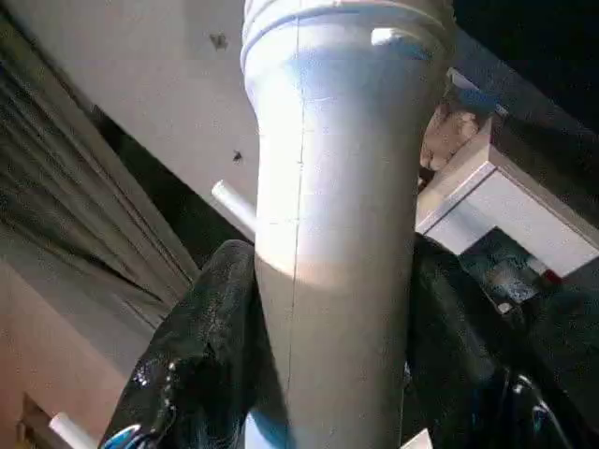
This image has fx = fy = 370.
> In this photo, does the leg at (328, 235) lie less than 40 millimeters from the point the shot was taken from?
No
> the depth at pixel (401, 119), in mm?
81 millimeters
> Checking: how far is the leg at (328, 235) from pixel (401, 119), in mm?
30 millimeters
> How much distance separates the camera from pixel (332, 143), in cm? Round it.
8 centimeters
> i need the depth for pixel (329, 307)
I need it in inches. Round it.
3 inches
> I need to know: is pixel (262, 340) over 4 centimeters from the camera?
Yes
